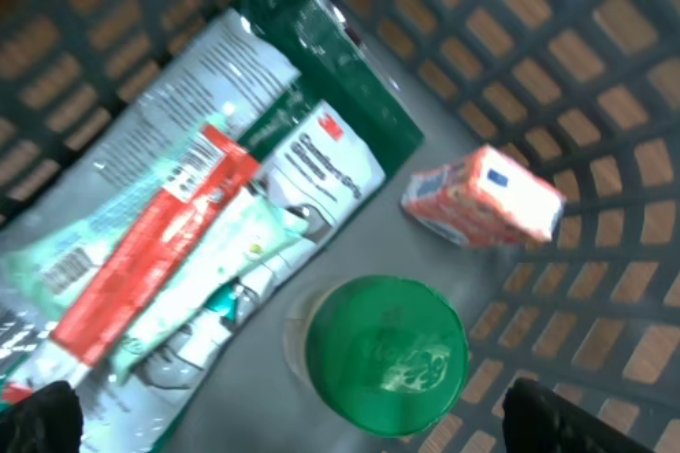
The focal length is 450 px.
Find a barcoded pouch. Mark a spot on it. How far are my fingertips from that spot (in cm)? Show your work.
Where the fingertips would meet: at (290, 404), depth ~ 9.5 cm
Barcoded pouch: at (216, 169), depth ~ 21.6 cm
Ahead = object depth - fingertip depth = 21.6 - 9.5 = 12.1 cm
Right of the fingertips ~ -3.7 cm
Down from the fingertips ~ -7.2 cm
Straight-line distance = sqrt(ahead**2 + right**2 + down**2) = sqrt(12.1**2 + (-3.7)**2 + (-7.2)**2) = 14.6 cm
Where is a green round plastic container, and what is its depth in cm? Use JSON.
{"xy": [386, 341], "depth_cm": 16.0}
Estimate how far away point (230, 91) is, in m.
0.240
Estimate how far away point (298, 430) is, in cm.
25.1
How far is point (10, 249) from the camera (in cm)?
21.2
